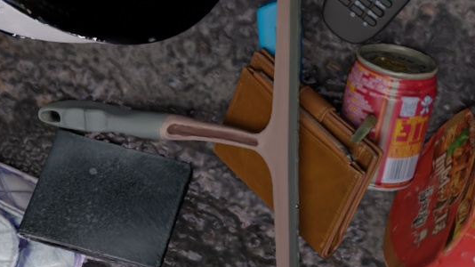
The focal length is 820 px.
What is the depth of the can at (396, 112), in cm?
60.6
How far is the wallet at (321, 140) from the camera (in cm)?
60.6
